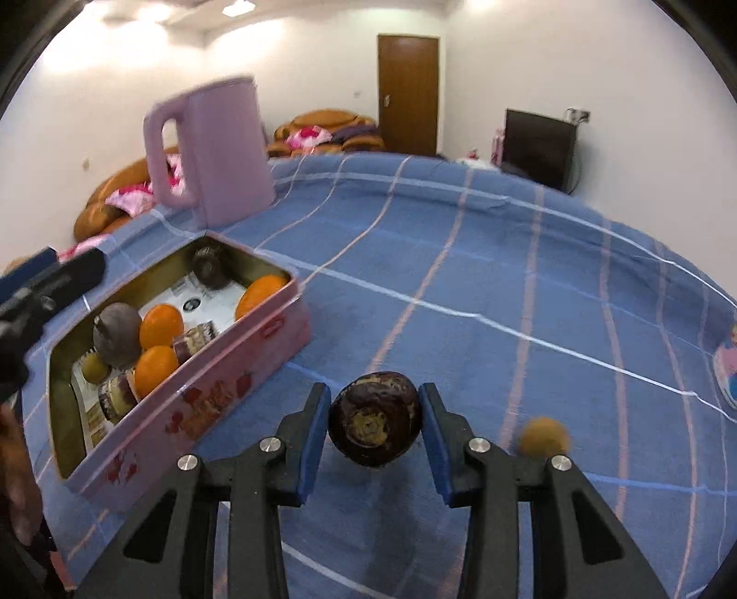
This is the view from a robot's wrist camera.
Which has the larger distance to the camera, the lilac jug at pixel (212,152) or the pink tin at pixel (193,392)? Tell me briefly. Looks like the lilac jug.
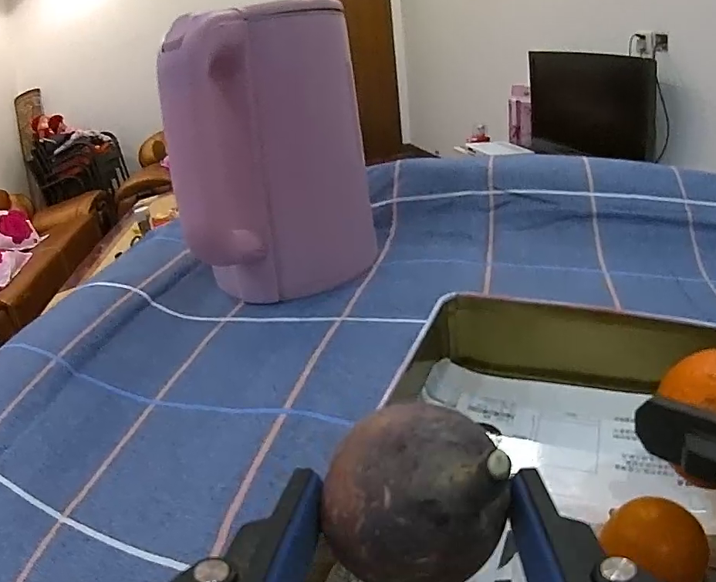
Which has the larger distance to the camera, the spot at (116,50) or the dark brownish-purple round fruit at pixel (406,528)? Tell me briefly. Looks like the spot at (116,50).
